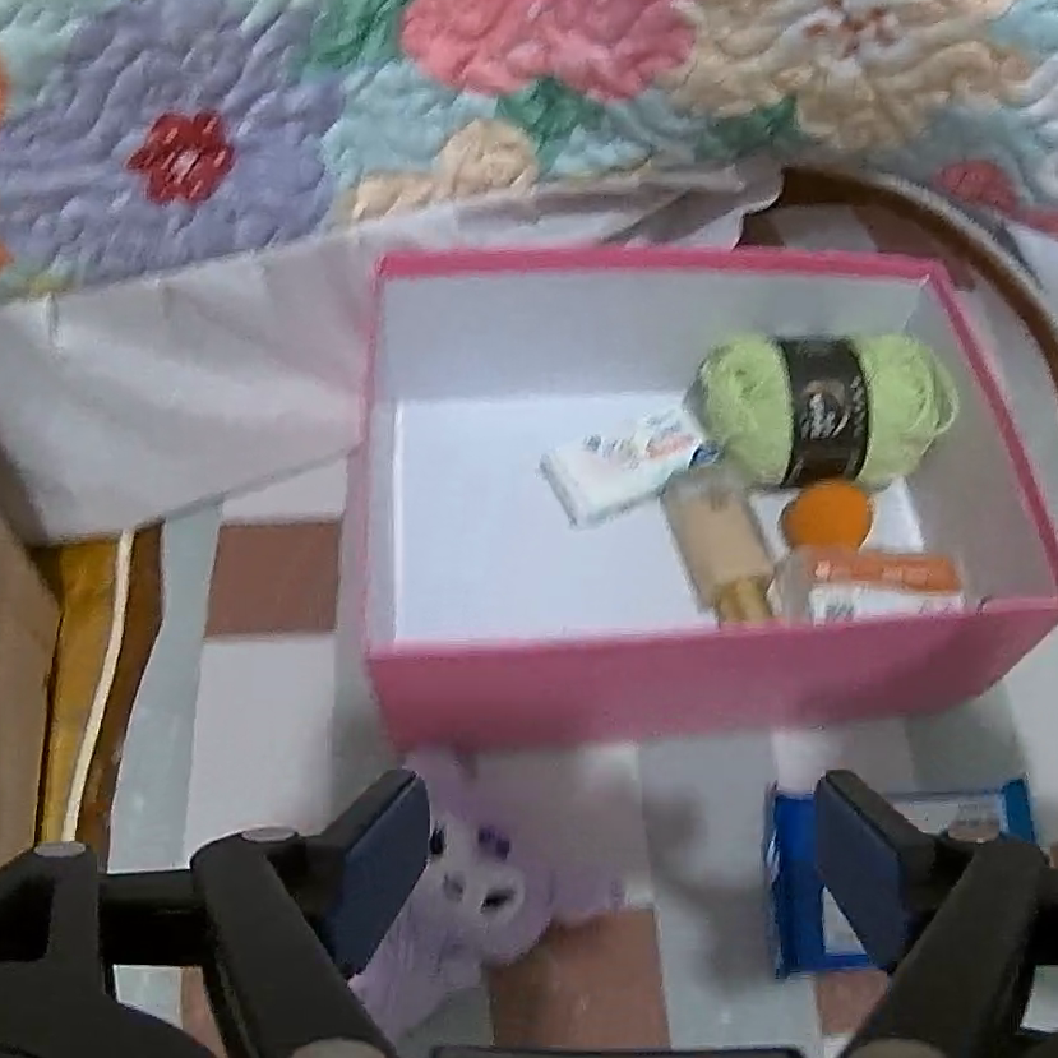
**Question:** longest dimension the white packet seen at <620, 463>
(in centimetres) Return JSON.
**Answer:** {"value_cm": 8.2}

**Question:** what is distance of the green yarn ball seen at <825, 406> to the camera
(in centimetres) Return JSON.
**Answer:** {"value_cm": 44.6}

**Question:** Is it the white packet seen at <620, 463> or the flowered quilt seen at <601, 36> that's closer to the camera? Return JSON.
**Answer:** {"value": "flowered quilt"}

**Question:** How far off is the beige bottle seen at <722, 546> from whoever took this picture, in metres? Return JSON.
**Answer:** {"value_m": 0.441}

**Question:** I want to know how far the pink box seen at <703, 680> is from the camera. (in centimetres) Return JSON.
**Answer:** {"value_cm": 36.2}

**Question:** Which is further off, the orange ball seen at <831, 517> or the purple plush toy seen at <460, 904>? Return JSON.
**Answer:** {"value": "orange ball"}

